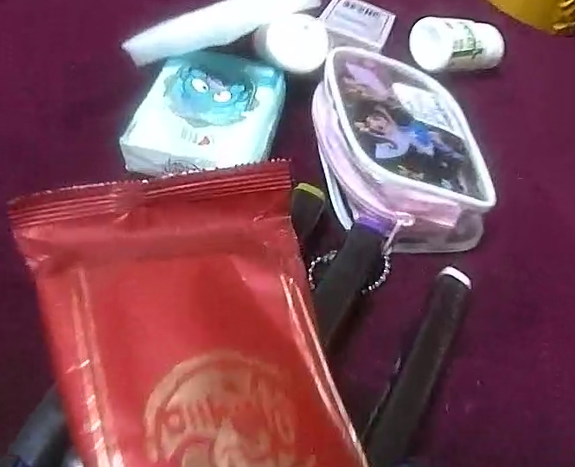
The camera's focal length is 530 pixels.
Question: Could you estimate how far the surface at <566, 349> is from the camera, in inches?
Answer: 7.9

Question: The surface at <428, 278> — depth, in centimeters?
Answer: 20.7

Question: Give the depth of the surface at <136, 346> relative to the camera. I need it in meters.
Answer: 0.116

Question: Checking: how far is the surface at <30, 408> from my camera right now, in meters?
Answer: 0.144

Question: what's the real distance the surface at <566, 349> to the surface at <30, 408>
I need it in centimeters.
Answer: 20.7

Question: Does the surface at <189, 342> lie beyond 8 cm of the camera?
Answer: yes

